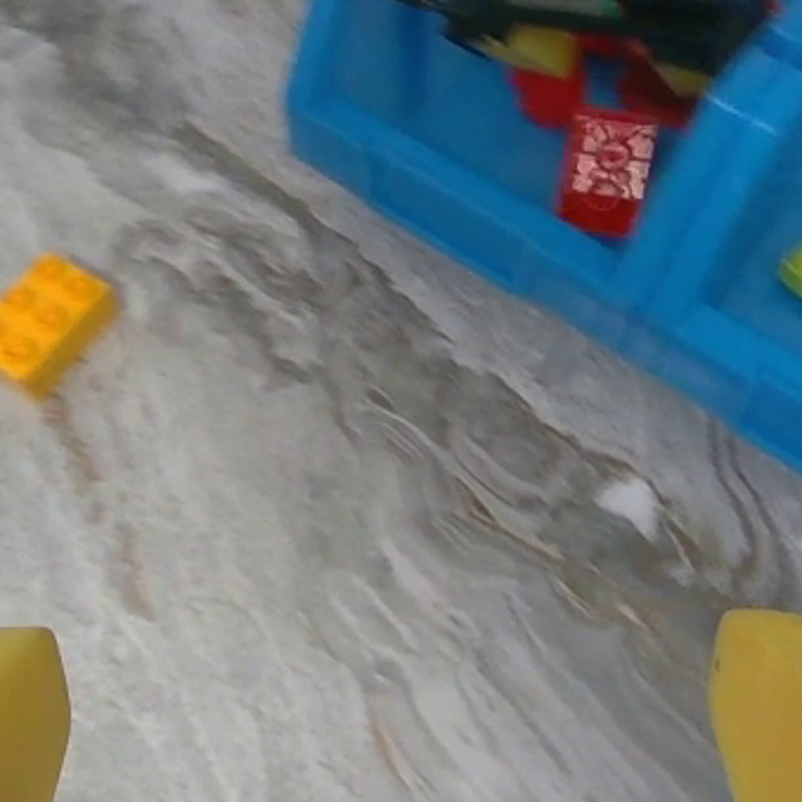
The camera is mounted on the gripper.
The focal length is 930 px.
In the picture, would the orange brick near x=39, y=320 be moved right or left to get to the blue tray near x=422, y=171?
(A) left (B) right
B
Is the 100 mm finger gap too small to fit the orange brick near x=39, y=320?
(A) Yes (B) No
B
